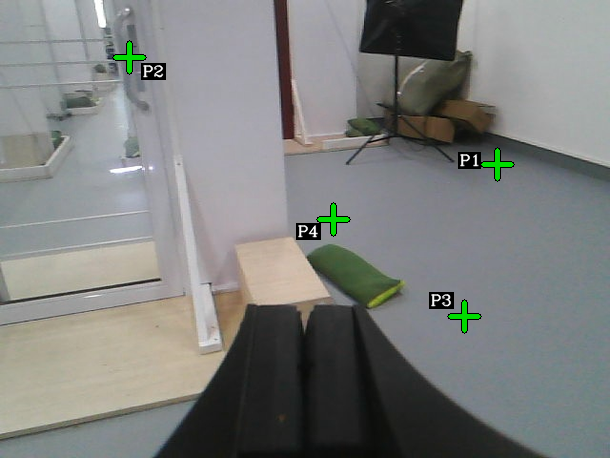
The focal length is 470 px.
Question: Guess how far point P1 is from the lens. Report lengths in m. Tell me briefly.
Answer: I'd say 3.48 metres.

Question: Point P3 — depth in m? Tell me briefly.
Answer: It's 1.72 metres away.

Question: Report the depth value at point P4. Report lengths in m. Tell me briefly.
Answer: It's roughly 2.63 metres from the lens.

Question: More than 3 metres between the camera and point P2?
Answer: no

